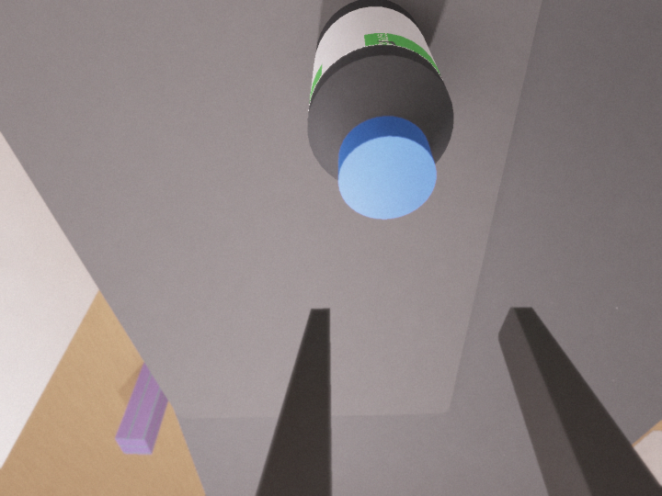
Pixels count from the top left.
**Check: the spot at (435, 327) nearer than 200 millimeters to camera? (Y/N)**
N

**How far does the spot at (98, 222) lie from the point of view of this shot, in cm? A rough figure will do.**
29 centimeters

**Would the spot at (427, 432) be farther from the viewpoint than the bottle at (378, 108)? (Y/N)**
Y

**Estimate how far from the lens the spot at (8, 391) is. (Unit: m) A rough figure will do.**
0.71 meters

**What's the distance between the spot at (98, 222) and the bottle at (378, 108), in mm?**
226 millimeters

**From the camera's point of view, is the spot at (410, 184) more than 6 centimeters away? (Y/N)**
Y

